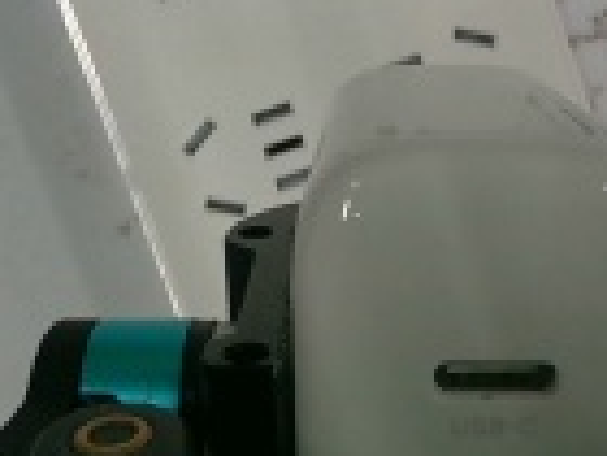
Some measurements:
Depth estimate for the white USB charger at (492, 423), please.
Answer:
About 2.9 inches
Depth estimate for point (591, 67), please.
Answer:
About 7.8 inches
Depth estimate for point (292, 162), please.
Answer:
About 6.9 inches
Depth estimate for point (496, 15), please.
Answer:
About 6.7 inches
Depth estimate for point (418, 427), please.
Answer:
About 2.9 inches
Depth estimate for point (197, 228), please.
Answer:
About 7.0 inches
